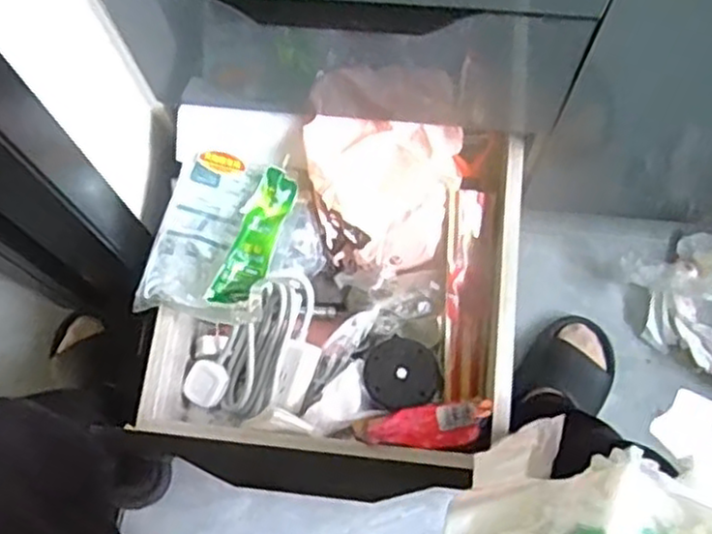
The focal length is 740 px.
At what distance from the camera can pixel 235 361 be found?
879 mm

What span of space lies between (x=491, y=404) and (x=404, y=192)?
255 millimetres

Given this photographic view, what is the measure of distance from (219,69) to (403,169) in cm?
25.1

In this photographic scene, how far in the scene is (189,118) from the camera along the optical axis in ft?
2.729

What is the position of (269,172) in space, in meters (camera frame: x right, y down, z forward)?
(-0.097, -0.105, 0.825)

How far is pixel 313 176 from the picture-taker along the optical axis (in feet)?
2.710

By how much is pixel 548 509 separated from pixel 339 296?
1.527 ft

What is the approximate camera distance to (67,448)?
0.540 metres

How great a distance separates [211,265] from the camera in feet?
2.645

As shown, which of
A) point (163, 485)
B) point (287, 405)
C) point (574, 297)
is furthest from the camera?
point (574, 297)

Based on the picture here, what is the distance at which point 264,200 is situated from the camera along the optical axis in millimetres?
825

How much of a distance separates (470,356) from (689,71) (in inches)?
22.67

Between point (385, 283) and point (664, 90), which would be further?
point (664, 90)

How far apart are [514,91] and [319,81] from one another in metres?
0.237

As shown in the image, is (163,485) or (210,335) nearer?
(210,335)

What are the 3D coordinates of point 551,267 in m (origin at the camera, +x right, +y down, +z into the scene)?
(0.289, 0.001, 1.088)

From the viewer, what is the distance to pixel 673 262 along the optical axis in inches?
40.60

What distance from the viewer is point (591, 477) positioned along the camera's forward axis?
1.563 ft

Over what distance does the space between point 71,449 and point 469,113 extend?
590 millimetres

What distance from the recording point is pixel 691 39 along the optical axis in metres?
1.081

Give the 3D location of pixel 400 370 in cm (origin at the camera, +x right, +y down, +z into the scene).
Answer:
(5.0, 11.7, 83.3)

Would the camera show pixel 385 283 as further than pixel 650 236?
No

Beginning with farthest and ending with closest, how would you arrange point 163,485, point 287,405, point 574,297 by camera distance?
point 574,297 → point 163,485 → point 287,405
